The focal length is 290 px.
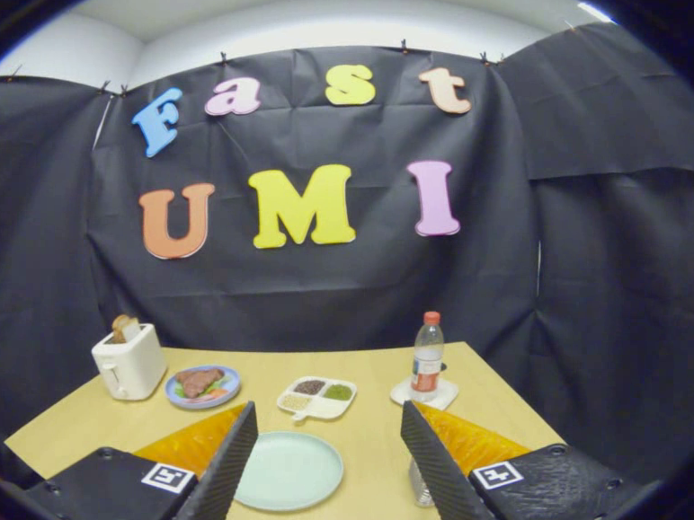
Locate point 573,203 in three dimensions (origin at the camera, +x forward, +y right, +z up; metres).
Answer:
(0.786, 0.824, 0.259)

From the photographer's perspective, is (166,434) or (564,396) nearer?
(166,434)

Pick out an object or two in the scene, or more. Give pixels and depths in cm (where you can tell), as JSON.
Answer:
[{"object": "white toaster", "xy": [129, 364], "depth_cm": 47.2}, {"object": "white divided dish", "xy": [316, 397], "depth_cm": 57.2}, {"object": "white coaster", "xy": [423, 394], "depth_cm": 54.1}, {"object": "water bottle", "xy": [427, 357]}, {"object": "wooden table", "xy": [374, 509]}, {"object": "small metallic holder", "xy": [419, 484]}]

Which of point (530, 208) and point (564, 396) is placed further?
point (530, 208)

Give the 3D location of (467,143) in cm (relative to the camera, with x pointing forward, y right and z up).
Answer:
(99.9, 47.9, 54.4)

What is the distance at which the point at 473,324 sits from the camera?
3.354ft

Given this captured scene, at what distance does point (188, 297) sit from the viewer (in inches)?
37.86

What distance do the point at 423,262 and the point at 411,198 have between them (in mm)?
275

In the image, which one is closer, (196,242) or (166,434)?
(166,434)

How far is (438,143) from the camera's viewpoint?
1.024 metres

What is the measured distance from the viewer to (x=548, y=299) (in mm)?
912

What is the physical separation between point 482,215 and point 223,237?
96.8cm

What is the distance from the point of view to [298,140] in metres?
0.980

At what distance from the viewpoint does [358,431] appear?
1.506 ft

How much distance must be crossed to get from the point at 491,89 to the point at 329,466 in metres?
1.600

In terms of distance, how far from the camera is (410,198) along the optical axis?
1024 millimetres

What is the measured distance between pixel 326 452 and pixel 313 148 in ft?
3.406

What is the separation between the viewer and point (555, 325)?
861 millimetres
